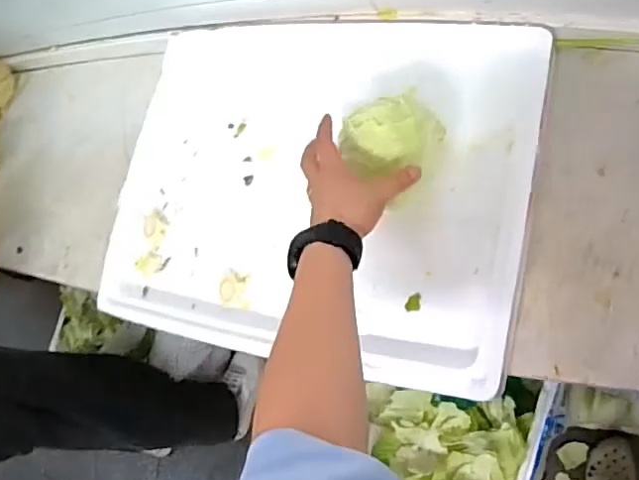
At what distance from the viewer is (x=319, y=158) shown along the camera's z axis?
64.6 centimetres

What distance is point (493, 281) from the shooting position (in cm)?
65.5

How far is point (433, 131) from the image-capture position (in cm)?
67.7

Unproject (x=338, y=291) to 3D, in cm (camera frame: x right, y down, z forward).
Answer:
(1.7, 4.4, 53.2)

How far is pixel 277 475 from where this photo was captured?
13.81 inches

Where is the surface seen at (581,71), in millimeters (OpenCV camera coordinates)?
(322, -217, 699)

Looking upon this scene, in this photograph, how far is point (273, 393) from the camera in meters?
0.454

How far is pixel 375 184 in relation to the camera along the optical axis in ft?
1.953

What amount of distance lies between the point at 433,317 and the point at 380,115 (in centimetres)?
23.5

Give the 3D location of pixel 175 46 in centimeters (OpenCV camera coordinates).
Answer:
(-24.4, -30.1, 93.0)

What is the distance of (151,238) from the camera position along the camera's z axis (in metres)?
0.886

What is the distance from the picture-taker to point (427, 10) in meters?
0.753

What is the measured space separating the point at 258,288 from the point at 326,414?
388mm

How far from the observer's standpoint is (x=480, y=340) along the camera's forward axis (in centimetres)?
63.7
